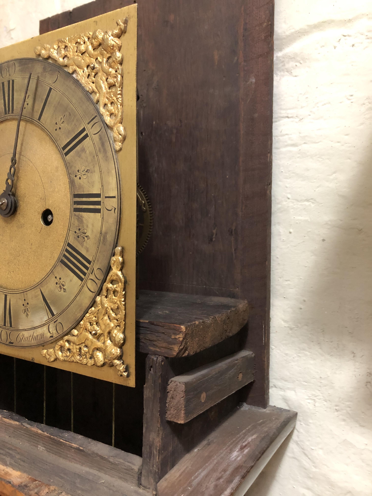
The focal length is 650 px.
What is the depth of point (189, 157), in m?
0.676
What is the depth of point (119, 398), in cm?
74.8
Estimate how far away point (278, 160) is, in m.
0.644
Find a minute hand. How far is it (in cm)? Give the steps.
Location: (14, 149)
Opposite edges: (7, 192), (30, 72)
Size in pixels = sqrt((30 - 7)**2 + (192 - 72)**2) = 122 px
True size ~ 10.8 cm
Depth = focal length * true size / size in pixels = 650 * 10.8 / 122 = 57.5 cm
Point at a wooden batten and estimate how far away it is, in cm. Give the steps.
Location: (207, 386)
Opposite edges: (166, 410), (254, 358)
Size in pixels = sqrt((254 - 166)**2 + (410 - 358)**2) = 102 px
True size ~ 8.7 cm
Depth = focal length * true size / size in pixels = 650 * 8.7 / 102 = 55.4 cm
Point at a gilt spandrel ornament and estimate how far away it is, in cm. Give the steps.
Location: (96, 70)
Opposite edges: (77, 34), (122, 147)
Size in pixels = sqrt((122 - 77)**2 + (147 - 34)**2) = 122 px
True size ~ 9.9 cm
Depth = focal length * true size / size in pixels = 650 * 9.9 / 122 = 52.7 cm
